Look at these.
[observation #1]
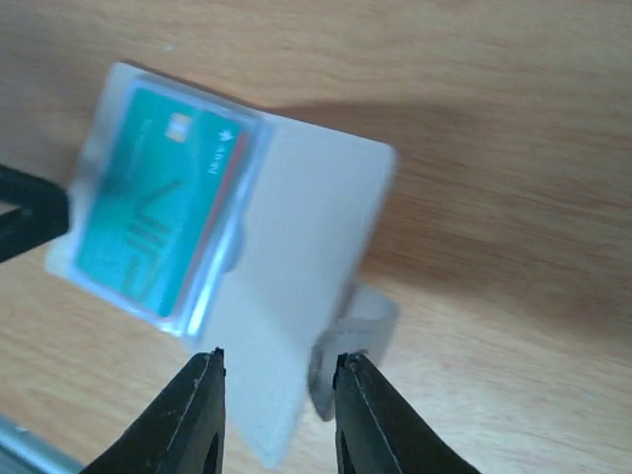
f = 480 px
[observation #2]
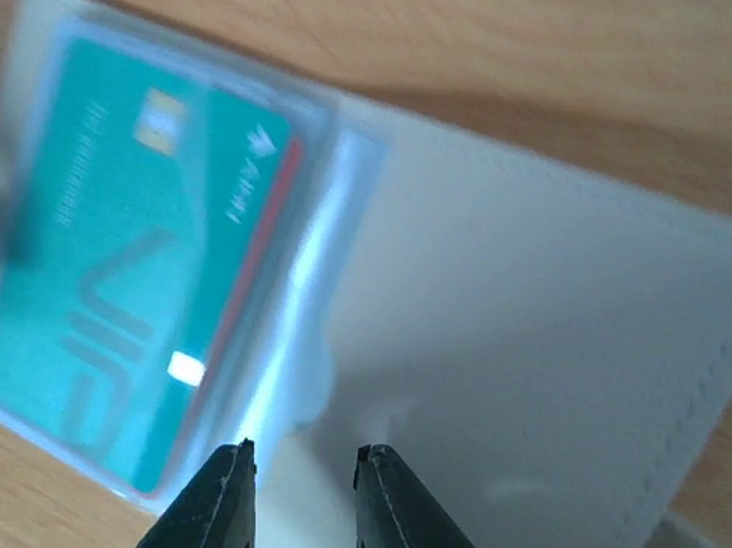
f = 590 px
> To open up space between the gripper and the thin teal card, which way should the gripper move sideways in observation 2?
right
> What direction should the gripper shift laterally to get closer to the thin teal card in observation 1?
left
